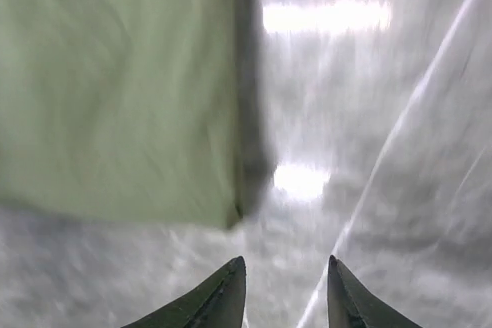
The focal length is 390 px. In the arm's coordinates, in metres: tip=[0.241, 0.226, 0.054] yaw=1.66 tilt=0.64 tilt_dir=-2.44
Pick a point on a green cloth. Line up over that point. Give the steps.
Green cloth: at (105, 97)
Going straight down, the gripper lands at: (327, 226)
Error right in the image ≈ -0.099 m
Error up in the image ≈ 0.060 m
Image right, in the arm's axes = (cos(yaw), sin(yaw)) = (cos(1.66), sin(1.66)) = (-0.089, 0.996)
Image up, in the arm's axes = (-sin(yaw), cos(yaw)) = (-0.996, -0.089)
Move = error right × image right + error up × image up = -0.099 × (-0.089, 0.996) + 0.060 × (-0.996, -0.089) = (-0.051, -0.104) m
New position = tip + move = (0.241, 0.226) + (-0.051, -0.104) = (0.190, 0.122) m
Distance to move = √((-0.051)² + (-0.104)²) = 0.116 m
Lined up before moving (within 0.02 m)? 0.116 ≥ 0.02, so no
